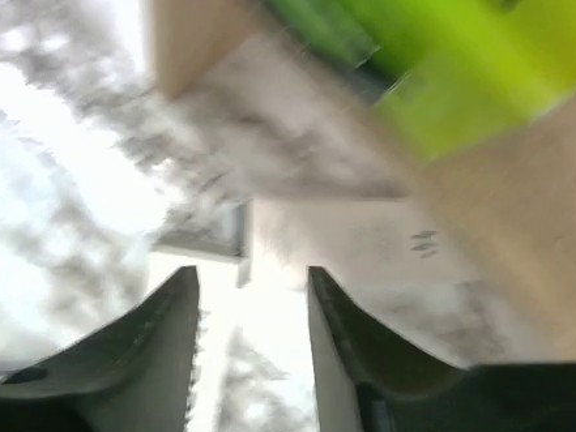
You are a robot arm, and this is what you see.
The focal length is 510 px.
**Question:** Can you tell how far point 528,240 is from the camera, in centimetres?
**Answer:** Approx. 15.7 cm

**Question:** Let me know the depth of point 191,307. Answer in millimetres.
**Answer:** Approx. 129 mm

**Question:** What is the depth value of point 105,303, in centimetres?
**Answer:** Approx. 33.0 cm

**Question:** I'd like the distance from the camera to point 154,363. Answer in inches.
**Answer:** Approx. 3.6 in

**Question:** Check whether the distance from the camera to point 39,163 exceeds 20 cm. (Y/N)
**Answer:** Y

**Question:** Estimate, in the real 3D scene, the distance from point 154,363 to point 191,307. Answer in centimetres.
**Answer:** Approx. 3.9 cm

